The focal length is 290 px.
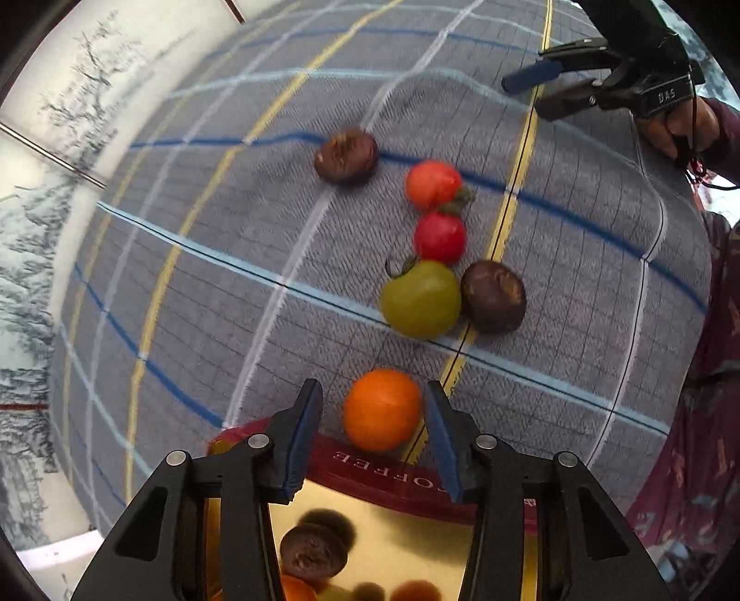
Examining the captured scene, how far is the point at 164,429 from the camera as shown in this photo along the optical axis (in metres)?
0.17

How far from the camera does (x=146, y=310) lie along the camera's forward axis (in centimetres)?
19.3

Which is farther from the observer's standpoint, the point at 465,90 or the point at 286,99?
the point at 286,99

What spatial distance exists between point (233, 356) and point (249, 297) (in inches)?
1.58

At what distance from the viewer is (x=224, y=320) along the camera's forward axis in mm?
174

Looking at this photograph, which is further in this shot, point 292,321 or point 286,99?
point 286,99

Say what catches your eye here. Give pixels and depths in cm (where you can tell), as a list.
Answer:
- green tomato (421, 298): 12.0 cm
- gold-lined tin (384, 467): 12.6 cm
- dark fruit (312, 550): 11.7 cm
- patterned sleeve (694, 416)
- orange (382, 409): 11.7 cm

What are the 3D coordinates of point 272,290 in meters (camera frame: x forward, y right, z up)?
(0.170, -0.062, 0.014)

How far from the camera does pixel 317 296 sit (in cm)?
16.3

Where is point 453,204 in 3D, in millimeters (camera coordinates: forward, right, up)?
(134, 42, 56)

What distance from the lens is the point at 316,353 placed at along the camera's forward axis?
158 mm

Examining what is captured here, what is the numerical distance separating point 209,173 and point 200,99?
0.591 ft

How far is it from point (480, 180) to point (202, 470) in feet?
0.65

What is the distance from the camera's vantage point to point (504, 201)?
0.496 feet

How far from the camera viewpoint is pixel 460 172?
0.16 metres

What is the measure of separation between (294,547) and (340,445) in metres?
0.07

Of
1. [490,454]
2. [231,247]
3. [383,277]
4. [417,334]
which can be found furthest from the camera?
[231,247]

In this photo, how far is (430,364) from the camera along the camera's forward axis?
0.15m
